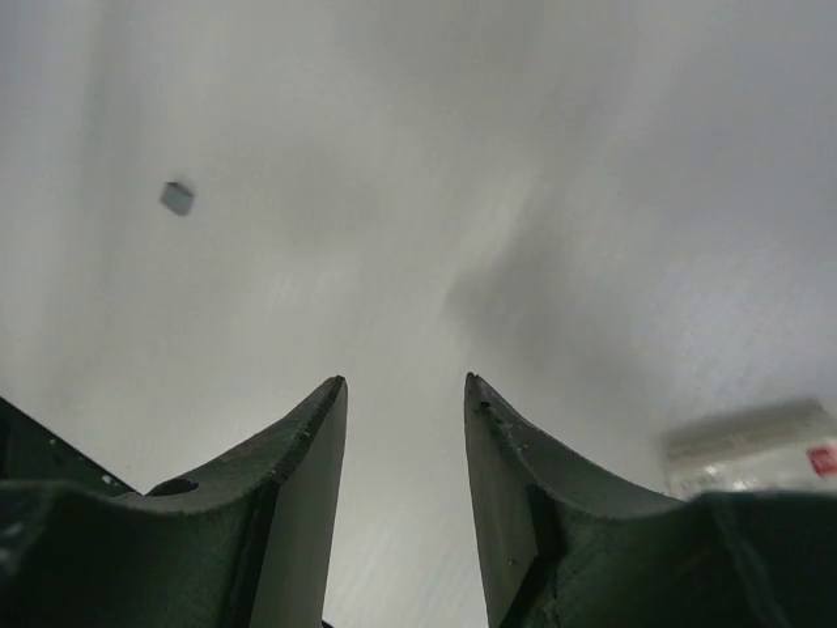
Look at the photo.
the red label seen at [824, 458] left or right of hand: right
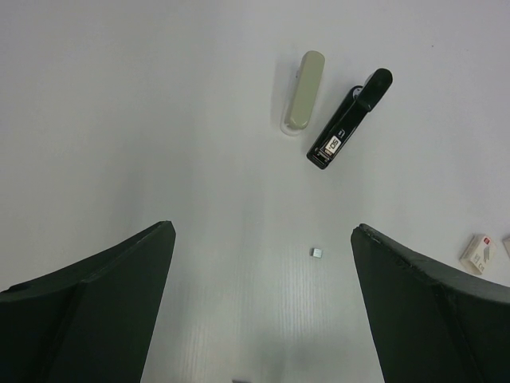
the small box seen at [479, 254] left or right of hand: right
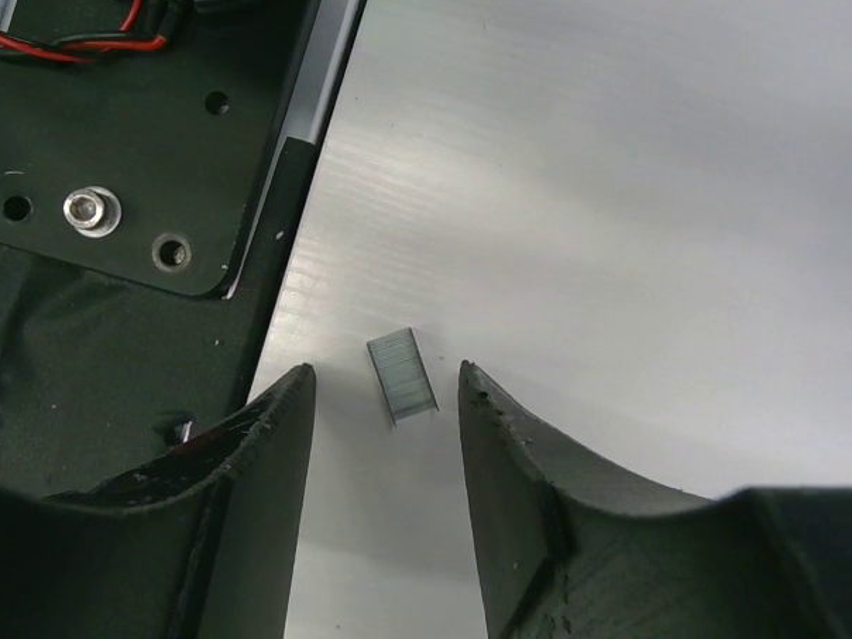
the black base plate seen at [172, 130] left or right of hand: left
